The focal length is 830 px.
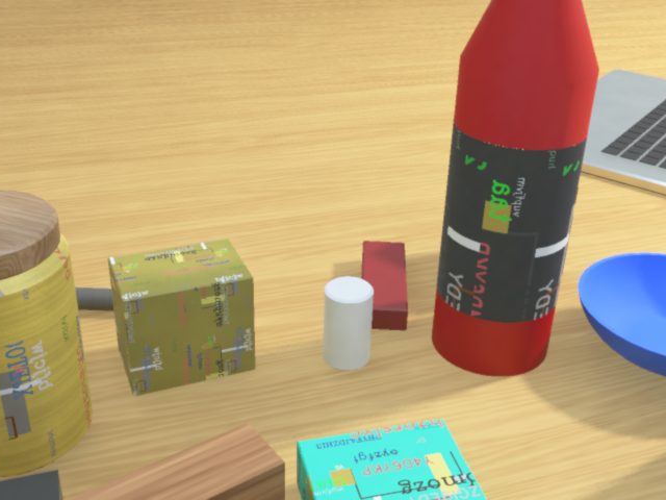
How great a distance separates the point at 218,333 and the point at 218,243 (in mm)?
59

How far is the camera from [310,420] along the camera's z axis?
47.3 centimetres

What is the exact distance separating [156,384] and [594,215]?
414 millimetres

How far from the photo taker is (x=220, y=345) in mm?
493

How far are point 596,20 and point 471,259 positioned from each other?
40.01 inches

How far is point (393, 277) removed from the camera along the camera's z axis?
1.900 feet

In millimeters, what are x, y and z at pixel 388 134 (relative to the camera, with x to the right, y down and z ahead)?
(58, -120, 868)

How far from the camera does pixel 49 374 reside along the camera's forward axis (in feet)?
1.348

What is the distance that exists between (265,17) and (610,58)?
51.8 centimetres

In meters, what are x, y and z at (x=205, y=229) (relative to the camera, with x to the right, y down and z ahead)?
(-0.102, -0.016, 0.671)

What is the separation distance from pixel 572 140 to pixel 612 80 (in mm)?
636

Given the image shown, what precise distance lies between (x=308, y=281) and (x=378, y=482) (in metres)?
0.233

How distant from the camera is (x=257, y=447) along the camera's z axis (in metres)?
0.383

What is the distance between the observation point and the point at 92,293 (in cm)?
55.8

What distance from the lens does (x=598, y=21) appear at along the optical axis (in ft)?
4.425

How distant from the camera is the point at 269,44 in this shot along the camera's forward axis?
115.6cm

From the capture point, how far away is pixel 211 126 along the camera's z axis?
2.862ft

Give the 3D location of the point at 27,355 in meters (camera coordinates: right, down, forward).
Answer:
(-0.143, 0.050, 0.398)
